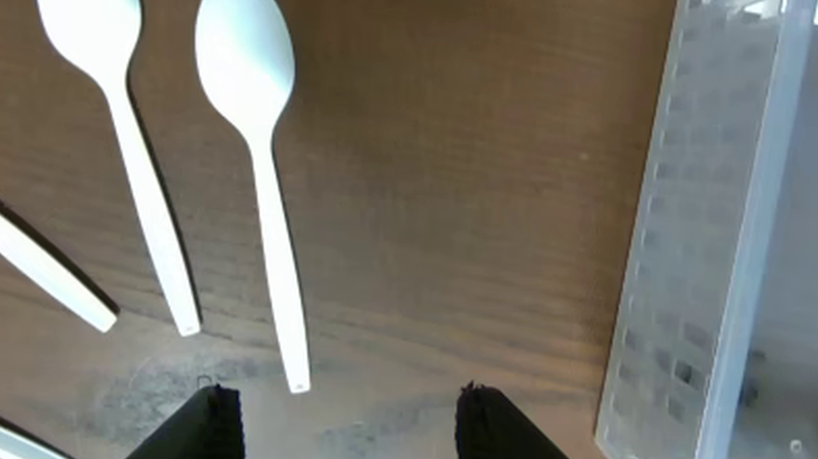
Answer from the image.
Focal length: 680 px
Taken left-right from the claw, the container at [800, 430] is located 201 mm right.
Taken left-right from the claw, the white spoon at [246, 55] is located 37 mm left.
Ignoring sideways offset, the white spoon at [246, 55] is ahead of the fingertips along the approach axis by 191 mm.
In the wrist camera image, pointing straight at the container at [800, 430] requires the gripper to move down.
